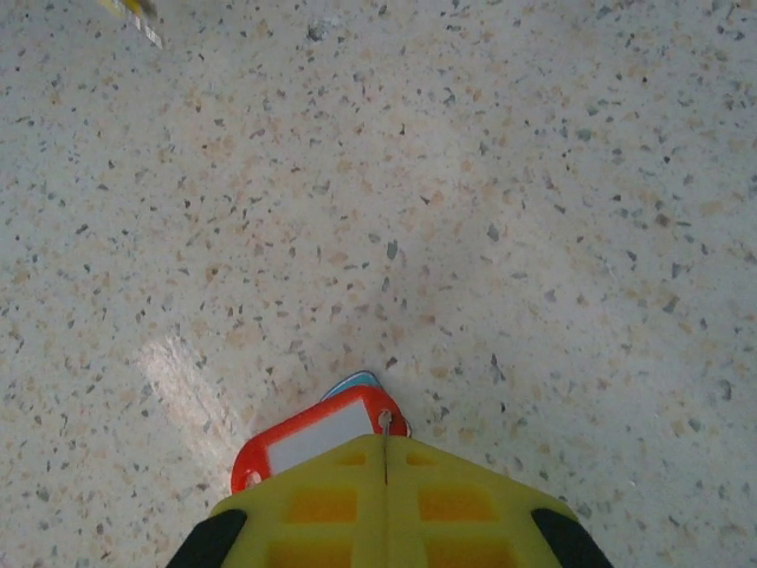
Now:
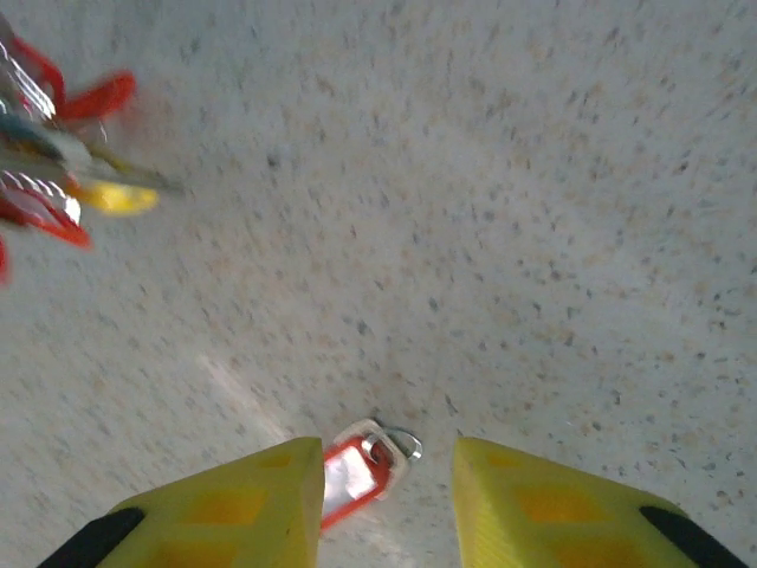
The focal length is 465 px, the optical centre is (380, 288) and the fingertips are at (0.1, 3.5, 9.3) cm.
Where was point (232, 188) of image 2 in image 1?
[255, 57]
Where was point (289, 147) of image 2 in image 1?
[337, 20]
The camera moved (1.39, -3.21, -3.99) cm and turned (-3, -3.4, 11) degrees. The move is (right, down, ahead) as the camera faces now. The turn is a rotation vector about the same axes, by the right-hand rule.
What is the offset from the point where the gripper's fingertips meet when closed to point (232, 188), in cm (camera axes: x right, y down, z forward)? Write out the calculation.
In image 1: (255, 57)
Lens distortion: small
Corrected for the turn = (255, 57) rotated by (3, 3.4, -11) degrees = (237, 56)
Parallax in y = 56 - 188 = -132 px
Pixels from centre = 56 - 288 = -232 px
Depth = (focal length × move down - pixels from centre × move ahead) / parallax = (465 × (-3.21) - (-232) × (-3.99)) / (-132) = (-1492.65 - 925.68) / (-132) = -2418.33 / (-132) = 18.3 cm
Right of the camera = (x - centre x) × depth / focal length = (232 - 380) × 18.3 / 465 = -5.8 cm
Down from the camera = (y - centre y) × depth / focal length = (188 - 288) × 18.3 / 465 = -3.9 cm
From the fingertips = (right, down, depth) - fingertips = (-5.8, -3.9, 18.3) - (0.1, 3.5, 9.3) = (-5.9, -7.4, 9.0) cm
Would closing now pinch that exact spot? no
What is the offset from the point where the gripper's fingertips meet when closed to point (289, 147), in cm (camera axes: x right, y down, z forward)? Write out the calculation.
In image 1: (337, 20)
Lens distortion: small
Corrected for the turn = (337, 20) rotated by (3, 3.4, -11) degrees = (310, 0)
Parallax in y = 0 - 147 = -147 px
Pixels from centre = 0 - 288 = -288 px
Depth = (focal length × move down - pixels from centre × move ahead) / parallax = (465 × (-3.21) - (-288) × (-3.99)) / (-147) = (-1492.65 - 1149.12) / (-147) = -2641.77 / (-147) = 18.0 cm
Right of the camera = (x - centre x) × depth / focal length = (289 - 380) × 18.0 / 465 = -3.5 cm
Down from the camera = (y - centre y) × depth / focal length = (147 - 288) × 18.0 / 465 = -5.5 cm
From the fingertips = (right, down, depth) - fingertips = (-3.5, -5.5, 18.0) - (0.1, 3.5, 9.3) = (-3.6, -9.0, 8.7) cm
Would closing now pinch that exact spot? no
